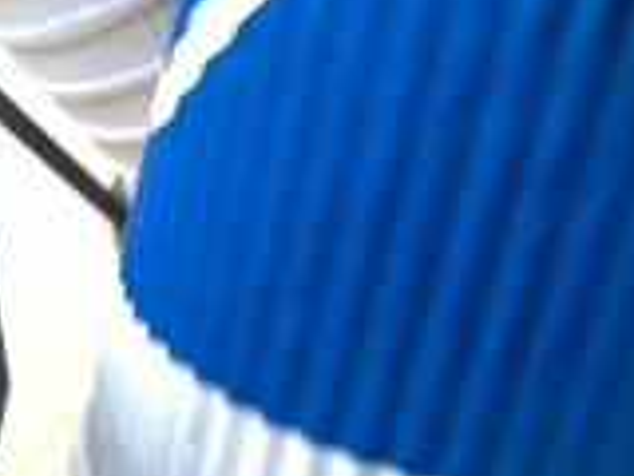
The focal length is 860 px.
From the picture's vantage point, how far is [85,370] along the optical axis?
0.763ft

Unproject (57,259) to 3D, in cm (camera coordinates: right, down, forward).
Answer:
(-7.8, 0.7, 26.4)

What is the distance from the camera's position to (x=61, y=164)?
0.673ft

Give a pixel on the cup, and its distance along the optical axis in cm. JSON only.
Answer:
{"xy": [461, 275], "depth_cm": 5.9}

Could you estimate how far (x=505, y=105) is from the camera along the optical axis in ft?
0.183

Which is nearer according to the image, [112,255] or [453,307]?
[453,307]

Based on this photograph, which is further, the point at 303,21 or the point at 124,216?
the point at 124,216

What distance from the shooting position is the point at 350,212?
0.060m

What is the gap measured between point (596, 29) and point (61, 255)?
23.2cm

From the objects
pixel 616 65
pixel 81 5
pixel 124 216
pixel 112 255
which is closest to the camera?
pixel 616 65

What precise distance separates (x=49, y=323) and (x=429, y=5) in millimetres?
215

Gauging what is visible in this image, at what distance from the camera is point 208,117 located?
6.6 cm

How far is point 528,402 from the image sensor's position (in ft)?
0.199

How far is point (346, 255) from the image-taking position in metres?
0.061

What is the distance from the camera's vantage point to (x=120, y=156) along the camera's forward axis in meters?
0.193

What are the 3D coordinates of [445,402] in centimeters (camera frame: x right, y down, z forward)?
(0.9, 1.2, 6.2)
